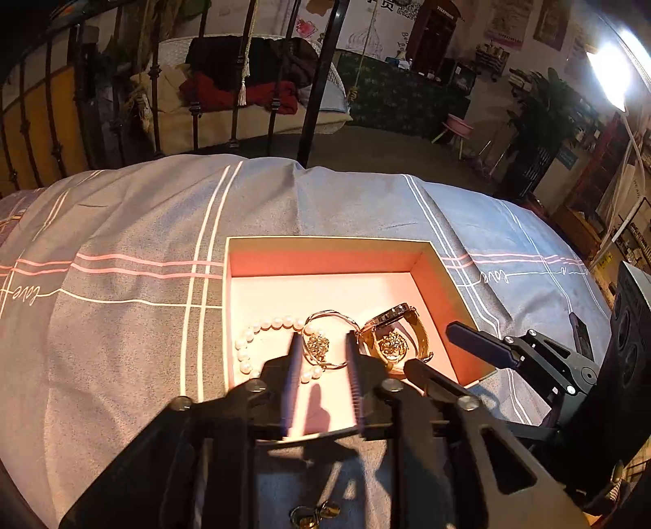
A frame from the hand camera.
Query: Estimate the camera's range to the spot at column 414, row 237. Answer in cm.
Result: approximately 31.5 centimetres
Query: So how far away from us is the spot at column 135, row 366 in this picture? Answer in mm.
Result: approximately 138 millimetres
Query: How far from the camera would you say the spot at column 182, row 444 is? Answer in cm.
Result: approximately 4.9 centimetres
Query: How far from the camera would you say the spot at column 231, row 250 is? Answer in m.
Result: approximately 0.191 metres
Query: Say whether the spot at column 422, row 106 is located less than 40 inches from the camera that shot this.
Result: nope
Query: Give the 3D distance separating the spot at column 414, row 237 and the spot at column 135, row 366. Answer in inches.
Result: approximately 13.2 inches
